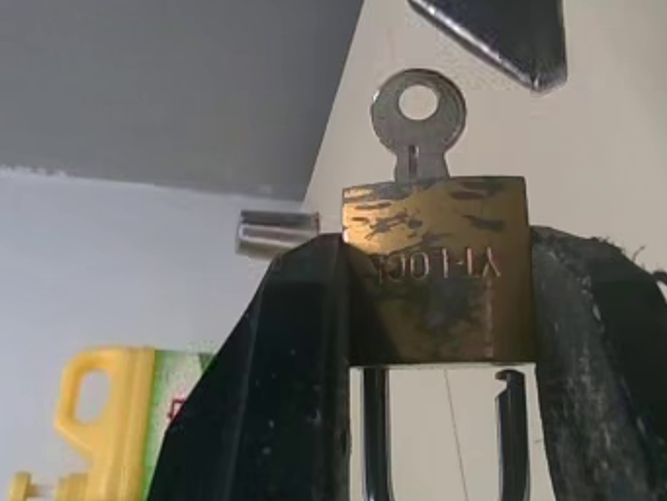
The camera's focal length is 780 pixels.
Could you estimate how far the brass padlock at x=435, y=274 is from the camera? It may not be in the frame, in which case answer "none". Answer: Roughly 0.091 meters.
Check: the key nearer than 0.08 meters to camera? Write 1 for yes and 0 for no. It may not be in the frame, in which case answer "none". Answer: 0
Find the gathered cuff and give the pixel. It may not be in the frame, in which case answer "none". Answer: none
